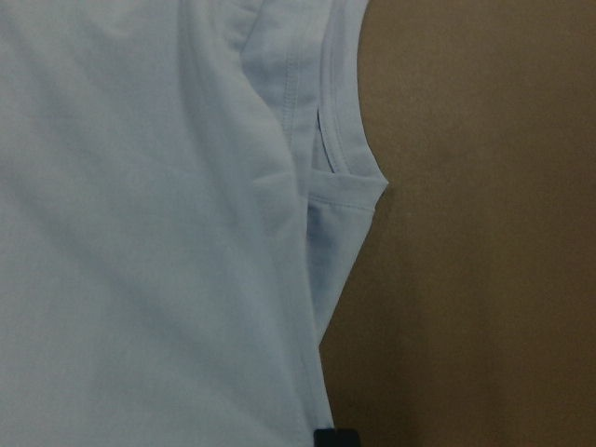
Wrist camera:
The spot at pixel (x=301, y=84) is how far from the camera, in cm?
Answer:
roughly 25.6 cm
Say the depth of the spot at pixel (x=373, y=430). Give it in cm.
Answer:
roughly 19.2 cm
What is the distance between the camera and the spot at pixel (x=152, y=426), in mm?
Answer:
roughly 186 mm
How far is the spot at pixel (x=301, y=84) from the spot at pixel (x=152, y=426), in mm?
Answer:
roughly 196 mm
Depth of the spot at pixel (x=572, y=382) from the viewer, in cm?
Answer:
roughly 20.4 cm
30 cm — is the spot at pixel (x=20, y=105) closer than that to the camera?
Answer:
yes
